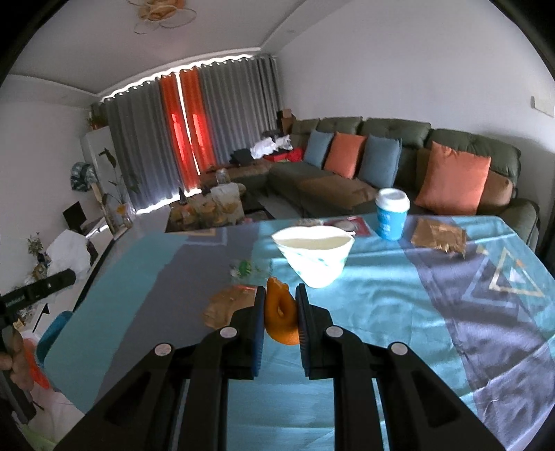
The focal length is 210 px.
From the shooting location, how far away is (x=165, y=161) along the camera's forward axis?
3.159 metres

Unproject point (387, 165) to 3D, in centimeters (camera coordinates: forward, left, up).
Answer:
(129.7, -75.2, 53.0)

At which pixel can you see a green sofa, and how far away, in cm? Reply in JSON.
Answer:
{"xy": [407, 169], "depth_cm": 127.7}

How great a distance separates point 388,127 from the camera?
1436mm

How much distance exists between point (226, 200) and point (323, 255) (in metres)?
1.018

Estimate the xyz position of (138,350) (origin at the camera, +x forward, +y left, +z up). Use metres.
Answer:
(0.203, 0.180, -0.139)

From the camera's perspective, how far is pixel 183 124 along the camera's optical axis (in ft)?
9.839

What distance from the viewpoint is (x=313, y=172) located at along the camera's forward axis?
1888mm

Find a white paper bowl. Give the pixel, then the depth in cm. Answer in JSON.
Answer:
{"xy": [314, 257], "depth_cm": 23.8}

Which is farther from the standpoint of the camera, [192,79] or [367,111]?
[192,79]

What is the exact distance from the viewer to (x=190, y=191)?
3.541m

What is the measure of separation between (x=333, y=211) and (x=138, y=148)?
3.464 m

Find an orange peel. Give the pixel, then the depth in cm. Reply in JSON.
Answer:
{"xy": [279, 317], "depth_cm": 9.9}

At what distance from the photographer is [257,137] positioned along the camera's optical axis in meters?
3.577

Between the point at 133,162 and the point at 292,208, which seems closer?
the point at 292,208

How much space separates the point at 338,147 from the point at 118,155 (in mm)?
3503

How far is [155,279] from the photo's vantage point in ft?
1.069

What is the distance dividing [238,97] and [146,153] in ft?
6.241

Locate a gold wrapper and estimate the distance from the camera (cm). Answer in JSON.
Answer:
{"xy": [439, 236], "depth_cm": 29.3}

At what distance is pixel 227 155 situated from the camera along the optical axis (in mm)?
3527

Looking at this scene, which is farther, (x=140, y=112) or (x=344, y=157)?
(x=140, y=112)
